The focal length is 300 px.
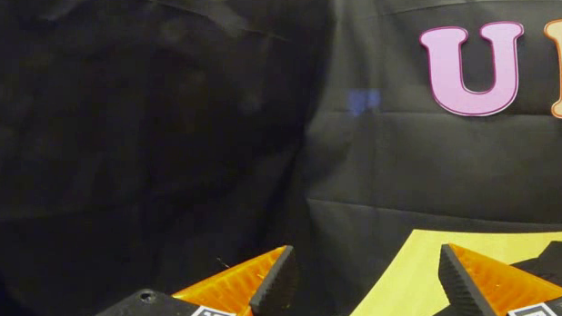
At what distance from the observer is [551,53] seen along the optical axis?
1.423ft

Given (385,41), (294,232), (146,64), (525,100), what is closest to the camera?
(146,64)

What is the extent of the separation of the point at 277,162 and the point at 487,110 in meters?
0.607

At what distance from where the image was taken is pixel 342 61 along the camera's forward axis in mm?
891

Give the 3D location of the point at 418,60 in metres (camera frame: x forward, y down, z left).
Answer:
(0.725, -0.324, -0.395)

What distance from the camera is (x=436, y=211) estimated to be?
0.756 metres

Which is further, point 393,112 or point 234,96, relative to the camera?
point 393,112

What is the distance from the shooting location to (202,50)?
534mm

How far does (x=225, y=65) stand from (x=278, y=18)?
241 mm

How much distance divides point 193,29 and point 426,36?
2.129 ft

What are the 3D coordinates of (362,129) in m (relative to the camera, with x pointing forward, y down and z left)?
(0.883, -0.102, -0.257)

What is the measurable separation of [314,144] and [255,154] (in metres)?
0.295

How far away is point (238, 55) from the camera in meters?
0.617

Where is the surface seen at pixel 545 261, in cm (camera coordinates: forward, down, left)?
(33.7, 25.7, -45.4)

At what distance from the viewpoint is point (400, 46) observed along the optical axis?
2.497 ft

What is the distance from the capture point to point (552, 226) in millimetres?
522

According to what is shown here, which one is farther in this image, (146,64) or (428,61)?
(428,61)

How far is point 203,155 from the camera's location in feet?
1.958

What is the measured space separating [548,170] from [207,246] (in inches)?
34.34

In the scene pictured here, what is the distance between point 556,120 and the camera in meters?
0.467

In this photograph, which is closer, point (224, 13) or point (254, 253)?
point (224, 13)

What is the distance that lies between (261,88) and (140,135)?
13.90 inches

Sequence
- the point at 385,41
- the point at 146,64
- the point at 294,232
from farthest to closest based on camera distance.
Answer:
the point at 294,232
the point at 385,41
the point at 146,64
